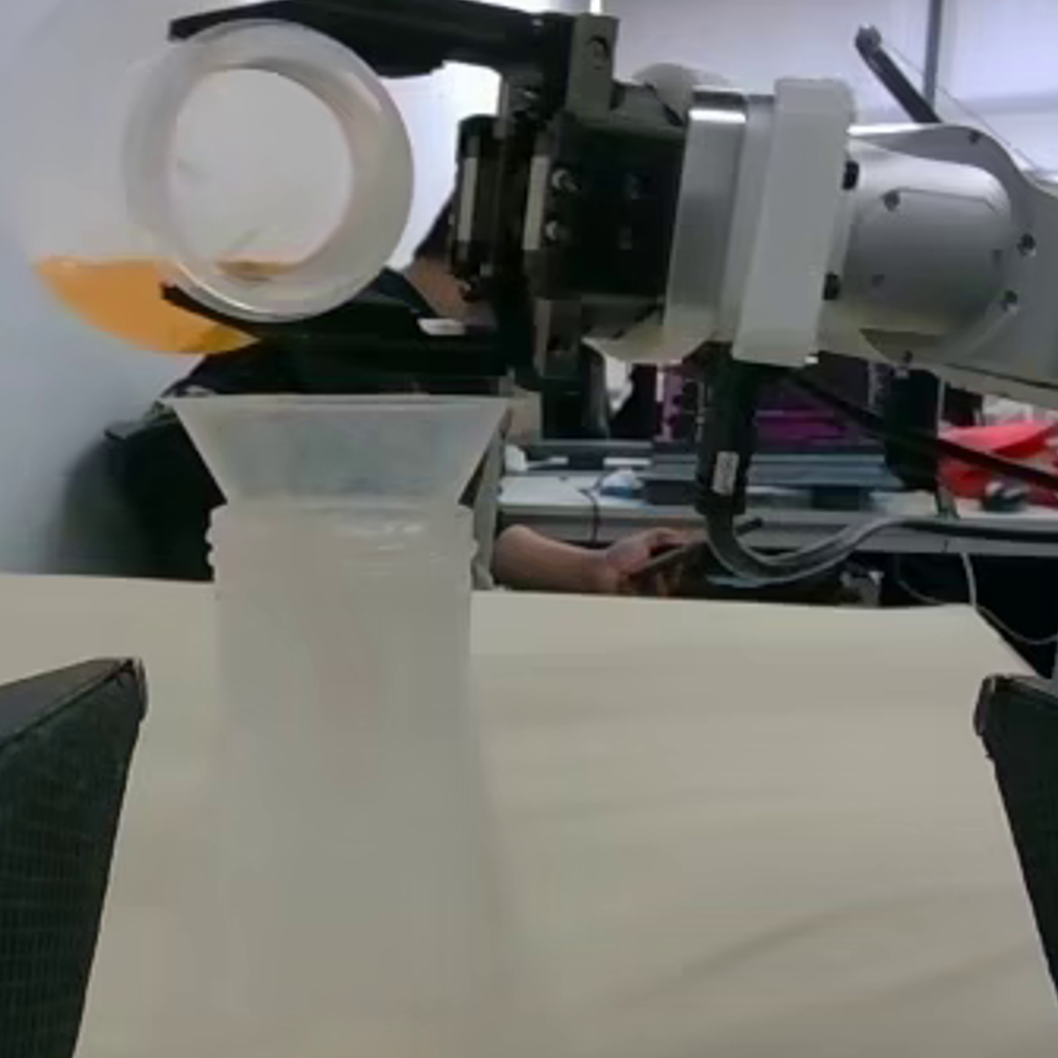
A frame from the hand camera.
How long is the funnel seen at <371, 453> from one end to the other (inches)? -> It measures roughly 1.7 in.
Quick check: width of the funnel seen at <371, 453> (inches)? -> Maybe 0.6 in.
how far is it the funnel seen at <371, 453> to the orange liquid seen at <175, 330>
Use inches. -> Looks like 3.3 in.
